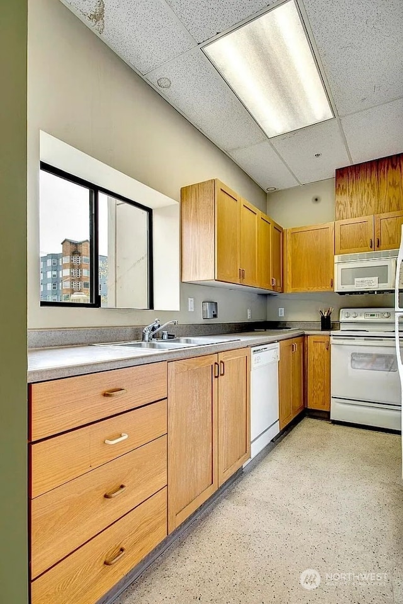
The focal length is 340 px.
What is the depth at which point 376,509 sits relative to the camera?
187cm

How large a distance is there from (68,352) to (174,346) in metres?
0.79

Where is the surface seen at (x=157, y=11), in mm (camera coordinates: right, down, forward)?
(-225, -1493, 1765)

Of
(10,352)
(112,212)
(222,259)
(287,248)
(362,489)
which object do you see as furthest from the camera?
(287,248)

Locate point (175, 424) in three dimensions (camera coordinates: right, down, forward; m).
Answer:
(-0.12, 0.56, 1.56)

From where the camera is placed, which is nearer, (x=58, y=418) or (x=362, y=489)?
(x=58, y=418)

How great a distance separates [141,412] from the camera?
1361 millimetres

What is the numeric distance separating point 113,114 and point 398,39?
5.59 feet

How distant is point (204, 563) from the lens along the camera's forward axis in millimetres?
1458

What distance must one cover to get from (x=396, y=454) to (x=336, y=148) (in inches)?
106

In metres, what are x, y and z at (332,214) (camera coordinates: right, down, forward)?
(1.53, -1.01, 3.99)

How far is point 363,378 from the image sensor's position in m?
3.18

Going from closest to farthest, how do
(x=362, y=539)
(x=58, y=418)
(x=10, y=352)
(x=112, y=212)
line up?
(x=10, y=352) < (x=58, y=418) < (x=362, y=539) < (x=112, y=212)

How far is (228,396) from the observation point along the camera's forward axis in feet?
6.63

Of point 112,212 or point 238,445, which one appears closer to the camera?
point 238,445

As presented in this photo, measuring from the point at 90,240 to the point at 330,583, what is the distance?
2126 millimetres

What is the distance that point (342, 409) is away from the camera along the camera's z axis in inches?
129

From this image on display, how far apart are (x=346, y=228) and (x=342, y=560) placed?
296 centimetres

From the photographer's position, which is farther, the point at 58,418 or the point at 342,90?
the point at 342,90

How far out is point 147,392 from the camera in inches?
54.9

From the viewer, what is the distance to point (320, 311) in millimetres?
4020

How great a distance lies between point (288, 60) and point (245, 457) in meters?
2.53

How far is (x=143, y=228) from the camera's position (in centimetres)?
278
